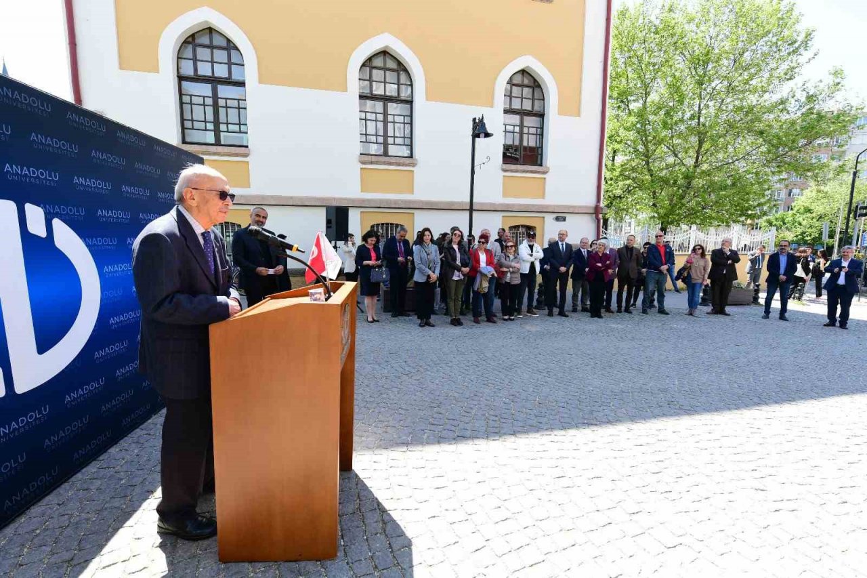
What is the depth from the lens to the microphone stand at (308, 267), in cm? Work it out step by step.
Edges: (285, 249), (331, 297)
Physical size across the view ≈ 39.1 cm
Size in the image = sqrt((331 - 285)^2 + (297 - 249)^2) = 66 px
Focal length ≈ 430 px
Distance from the camera = focal length * physical size / size in the image = 430 * 39.1 / 66 = 254.7 cm
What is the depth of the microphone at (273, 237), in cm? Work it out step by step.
Edges: (248, 226), (304, 251)
Physical size across the view ≈ 33.6 cm
Size in the image = sqrt((304 - 248)^2 + (251 - 226)^2) = 61 px
Distance from the camera = focal length * physical size / size in the image = 430 * 33.6 / 61 = 236.9 cm
